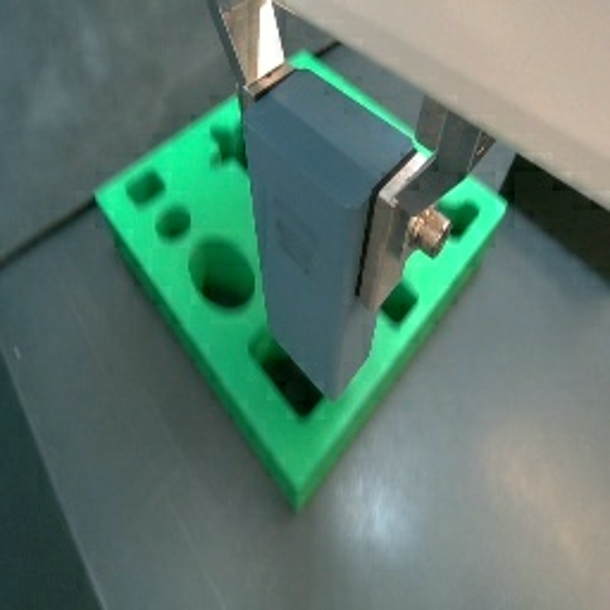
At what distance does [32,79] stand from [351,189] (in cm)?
33.9

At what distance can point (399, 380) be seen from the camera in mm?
278

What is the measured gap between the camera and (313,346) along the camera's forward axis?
0.170 meters

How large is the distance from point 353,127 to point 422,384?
0.195m

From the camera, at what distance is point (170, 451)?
0.833 feet

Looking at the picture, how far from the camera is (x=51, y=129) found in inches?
12.80

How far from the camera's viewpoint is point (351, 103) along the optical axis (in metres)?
0.124

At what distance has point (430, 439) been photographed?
10.21 inches

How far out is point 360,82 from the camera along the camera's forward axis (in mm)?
443

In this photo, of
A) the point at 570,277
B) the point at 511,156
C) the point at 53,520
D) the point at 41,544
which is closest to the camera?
the point at 41,544

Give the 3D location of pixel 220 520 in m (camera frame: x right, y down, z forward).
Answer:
(-0.049, 0.101, 0.235)

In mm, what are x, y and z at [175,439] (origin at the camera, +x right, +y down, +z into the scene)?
(-85, 69, 257)

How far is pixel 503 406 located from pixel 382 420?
0.298 feet

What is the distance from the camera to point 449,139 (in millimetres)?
96

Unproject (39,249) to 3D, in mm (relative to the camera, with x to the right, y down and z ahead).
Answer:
(-230, -39, 329)

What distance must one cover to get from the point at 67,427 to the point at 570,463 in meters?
0.349

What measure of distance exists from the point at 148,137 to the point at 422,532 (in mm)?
354

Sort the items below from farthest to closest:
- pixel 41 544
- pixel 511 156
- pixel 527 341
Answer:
pixel 511 156 > pixel 527 341 > pixel 41 544

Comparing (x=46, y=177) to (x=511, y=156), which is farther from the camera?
(x=511, y=156)

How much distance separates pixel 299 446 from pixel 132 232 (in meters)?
0.170

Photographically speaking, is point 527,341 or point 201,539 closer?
point 201,539

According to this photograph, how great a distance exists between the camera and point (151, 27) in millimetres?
356

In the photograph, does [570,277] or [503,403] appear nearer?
[503,403]
